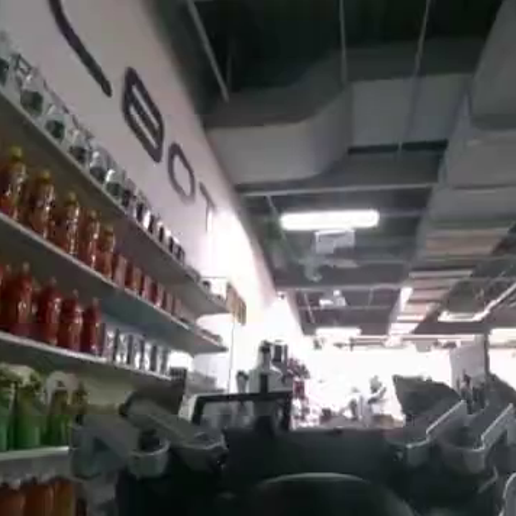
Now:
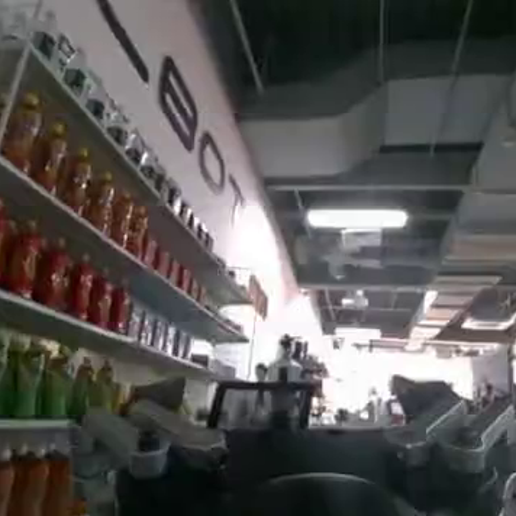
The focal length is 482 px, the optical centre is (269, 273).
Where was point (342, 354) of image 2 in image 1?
[323, 354]
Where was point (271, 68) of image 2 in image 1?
[236, 74]
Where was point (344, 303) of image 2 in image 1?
[322, 304]
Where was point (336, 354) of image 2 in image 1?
[318, 355]
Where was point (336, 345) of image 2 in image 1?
[318, 345]
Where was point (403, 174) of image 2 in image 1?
[372, 174]
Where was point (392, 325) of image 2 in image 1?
[370, 322]
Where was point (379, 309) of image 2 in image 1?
[356, 308]
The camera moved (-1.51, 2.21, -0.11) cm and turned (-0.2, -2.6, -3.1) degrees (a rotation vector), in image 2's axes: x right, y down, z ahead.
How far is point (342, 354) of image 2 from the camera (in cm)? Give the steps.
Same point in image 1: (323, 354)
Lens distortion: small
Without the rotation = (323, 354) rotated by (0.2, 2.6, 3.1) degrees = (341, 356)
Disparity in y = 356 - 354 = 2 px, too small to triangulate
Depth by eye ≈ 346.1 cm
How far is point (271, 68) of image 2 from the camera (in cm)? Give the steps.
Same point in image 1: (236, 74)
Lens distortion: small
Without the rotation = (236, 74) rotated by (0.2, 2.6, 3.1) degrees = (269, 71)
Disparity in y = 71 - 68 = 3 px, too small to triangulate
Depth by eye ≈ 228.3 cm
